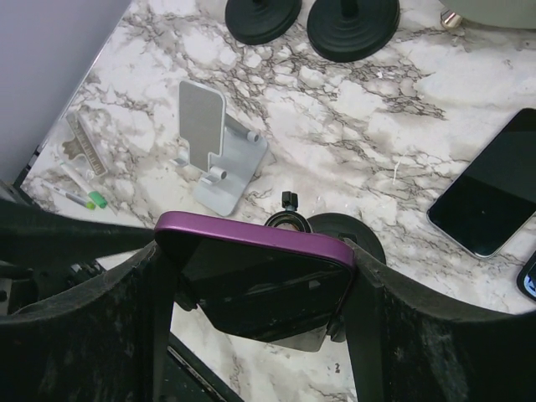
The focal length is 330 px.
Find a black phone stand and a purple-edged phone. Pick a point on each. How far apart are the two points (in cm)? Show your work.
Black phone stand: pixel (255, 21), depth ≈ 44.3 cm
Purple-edged phone: pixel (266, 284), depth ≈ 12.8 cm
Gap in the image plane ≈ 28.0 cm
Depth gap = 44.3 - 12.8 = 31.5 cm
Distance = sqrt(gap in the image plane^2 + depth gap^2) = sqrt(28.0^2 + 31.5^2) = 42.1 cm
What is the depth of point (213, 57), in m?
0.477
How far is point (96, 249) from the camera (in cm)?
16.6
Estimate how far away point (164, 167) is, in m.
0.465
